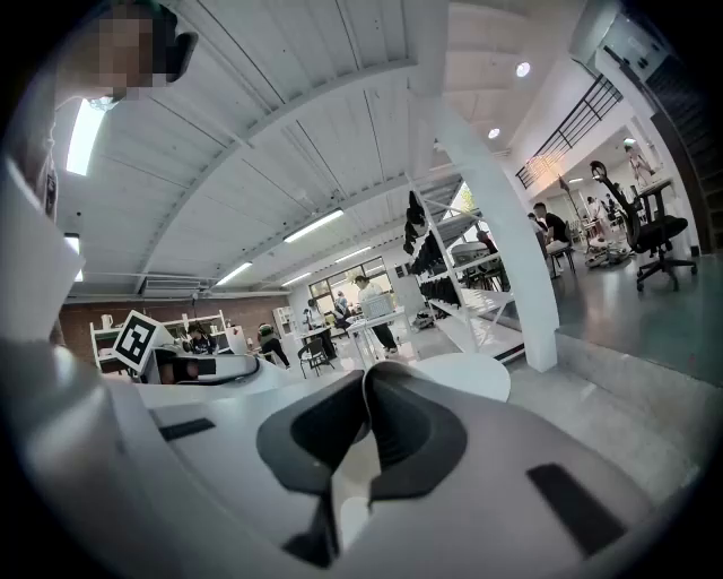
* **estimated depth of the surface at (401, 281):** 4.86 metres.
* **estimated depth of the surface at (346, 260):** 4.76 metres.
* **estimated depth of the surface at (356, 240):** 4.63 metres.
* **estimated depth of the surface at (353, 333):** 2.27 metres.
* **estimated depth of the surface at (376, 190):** 2.91 metres.
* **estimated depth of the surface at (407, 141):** 2.02 metres.
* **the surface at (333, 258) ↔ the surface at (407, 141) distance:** 3.31 metres.
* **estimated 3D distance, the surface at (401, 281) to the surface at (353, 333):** 2.96 metres.
